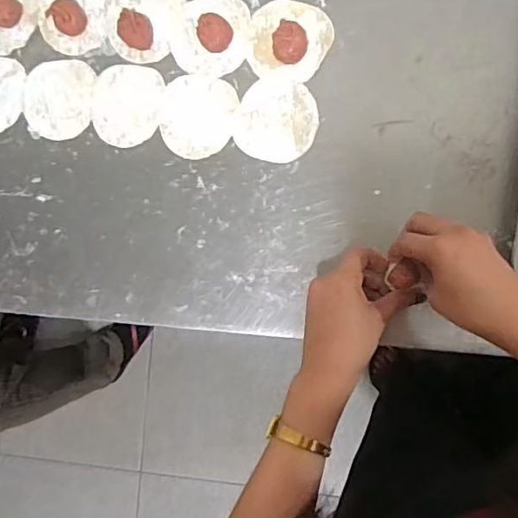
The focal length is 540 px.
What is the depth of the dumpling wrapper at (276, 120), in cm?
51.6
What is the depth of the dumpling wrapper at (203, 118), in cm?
52.9
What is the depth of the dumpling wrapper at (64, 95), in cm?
55.1
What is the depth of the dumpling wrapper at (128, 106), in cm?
53.9
